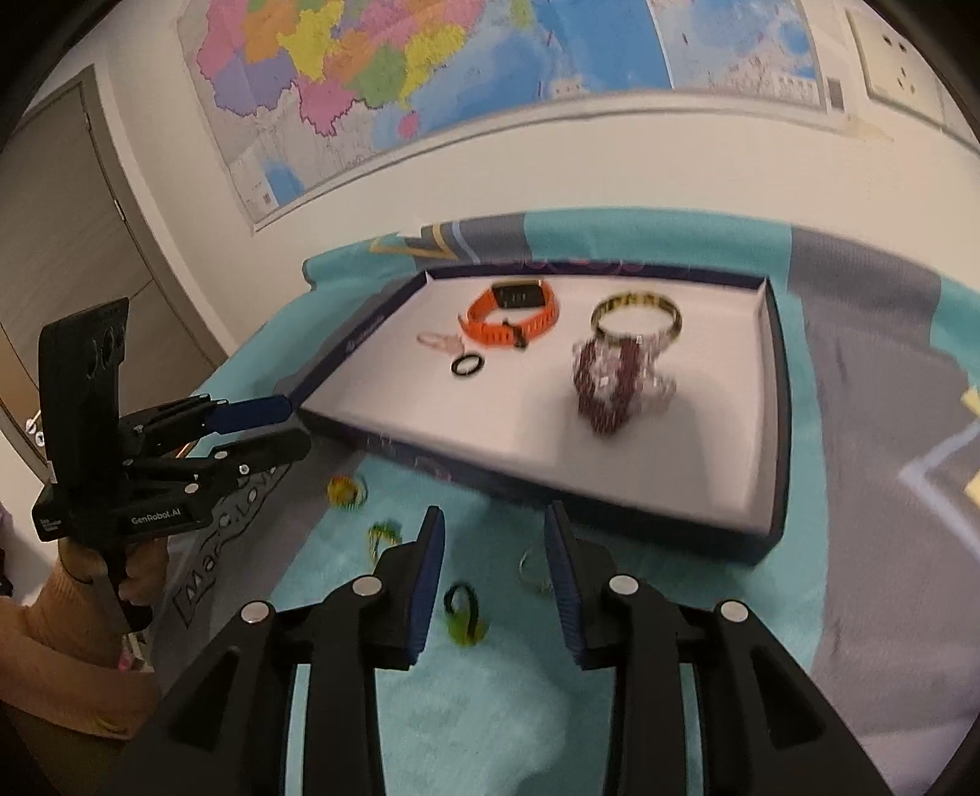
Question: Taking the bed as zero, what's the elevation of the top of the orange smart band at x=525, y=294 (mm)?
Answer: 19 mm

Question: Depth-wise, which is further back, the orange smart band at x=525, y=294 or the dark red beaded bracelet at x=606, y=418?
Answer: The orange smart band

